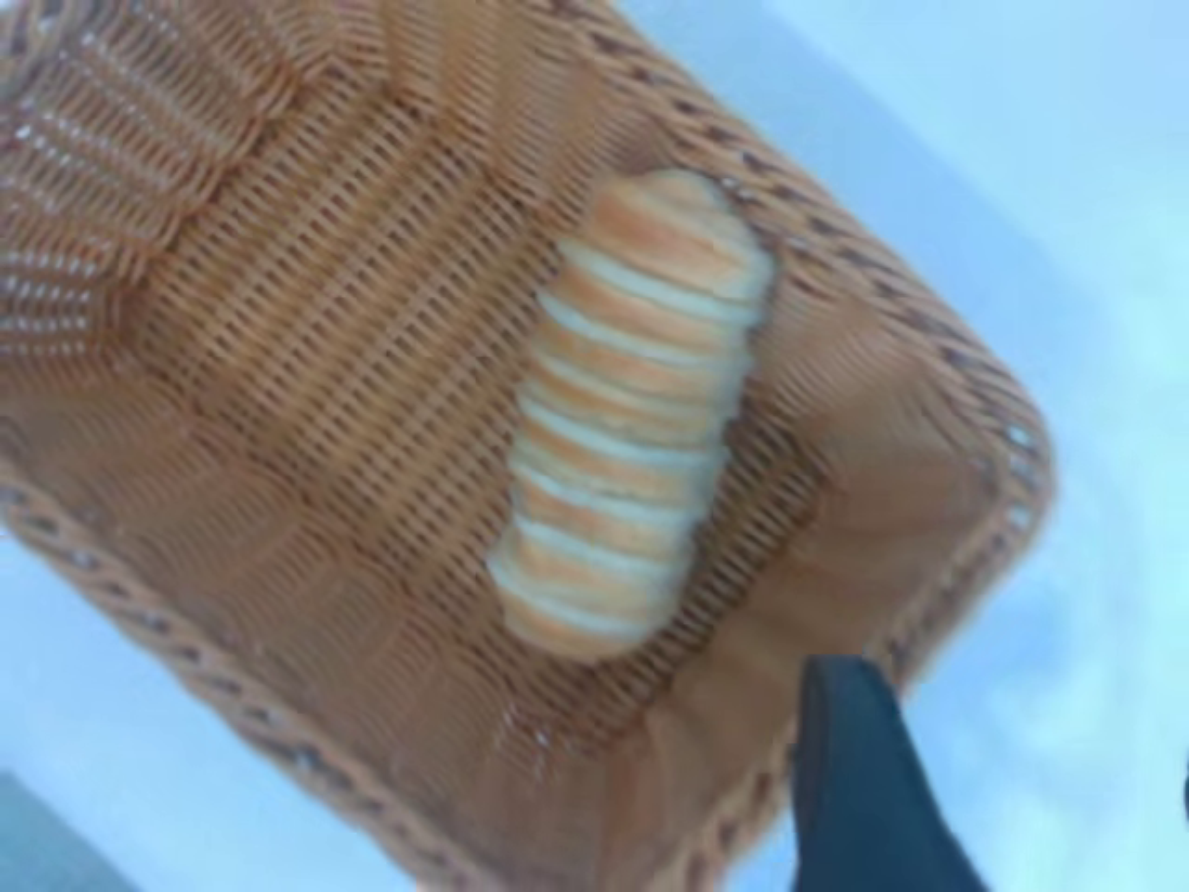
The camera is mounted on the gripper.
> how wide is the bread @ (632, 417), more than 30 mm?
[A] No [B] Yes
B
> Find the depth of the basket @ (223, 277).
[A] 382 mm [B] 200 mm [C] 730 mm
A
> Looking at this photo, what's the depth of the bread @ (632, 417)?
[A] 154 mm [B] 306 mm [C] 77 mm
B
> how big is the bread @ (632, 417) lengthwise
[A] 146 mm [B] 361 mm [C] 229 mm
A
